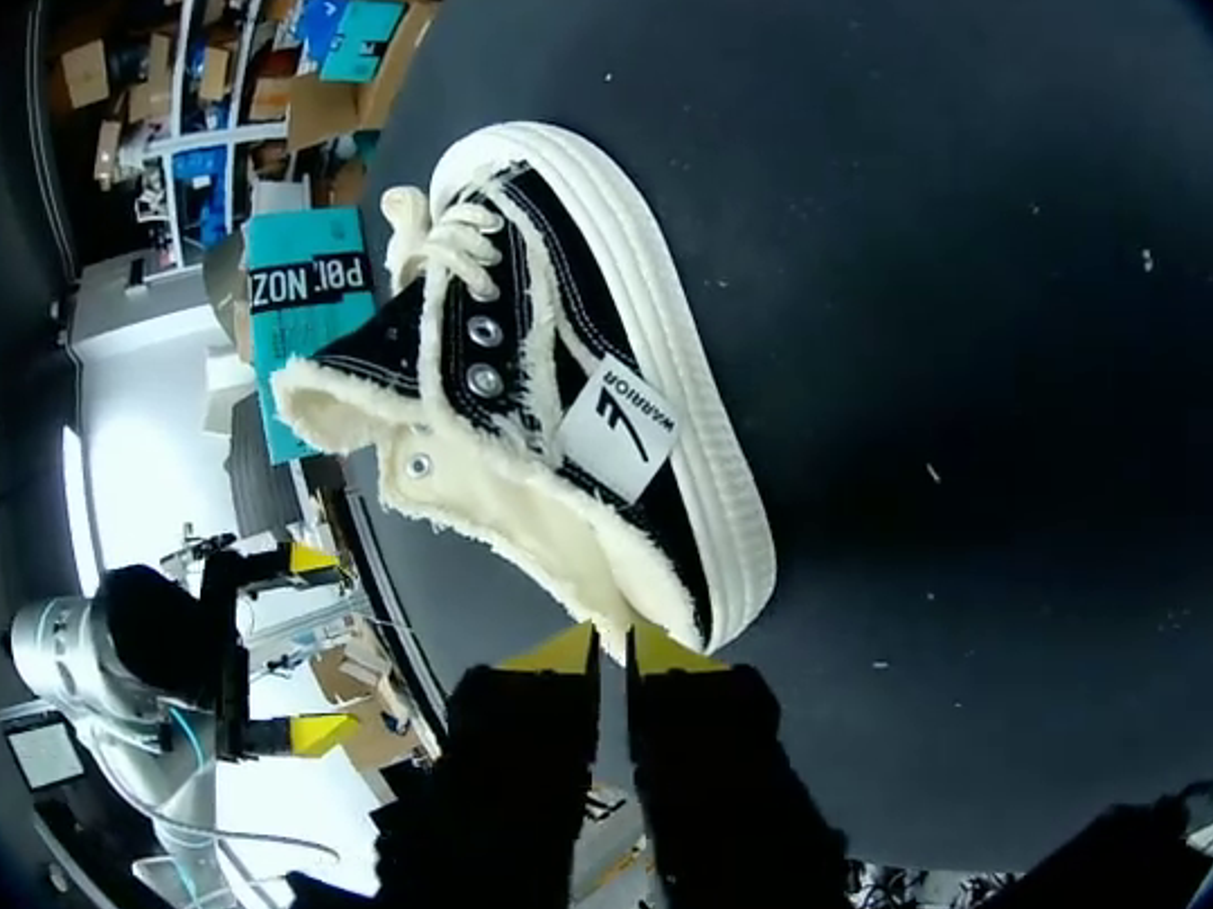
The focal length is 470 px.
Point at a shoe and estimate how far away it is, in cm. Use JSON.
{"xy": [550, 408], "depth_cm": 14.1}
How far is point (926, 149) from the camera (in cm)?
9.4
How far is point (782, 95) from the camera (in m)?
0.121
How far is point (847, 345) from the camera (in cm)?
13.3
